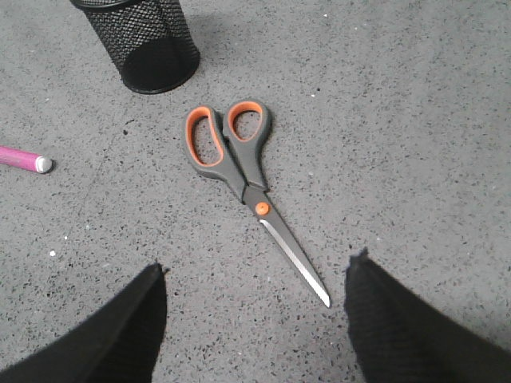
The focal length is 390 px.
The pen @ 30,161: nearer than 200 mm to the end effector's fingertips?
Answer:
No.
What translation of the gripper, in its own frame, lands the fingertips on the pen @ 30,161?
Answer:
Left by 195 mm, down by 32 mm, forward by 231 mm.
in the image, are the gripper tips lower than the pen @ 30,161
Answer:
Yes.
